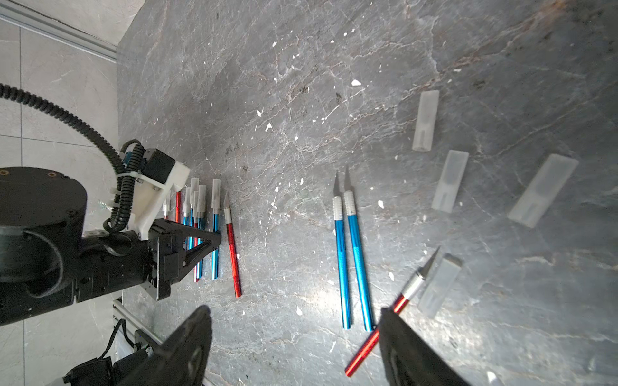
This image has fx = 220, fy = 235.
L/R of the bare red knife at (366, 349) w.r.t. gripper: Right
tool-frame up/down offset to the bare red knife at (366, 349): Down 11.3 centimeters
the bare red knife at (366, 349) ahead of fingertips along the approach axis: 5.1 centimeters
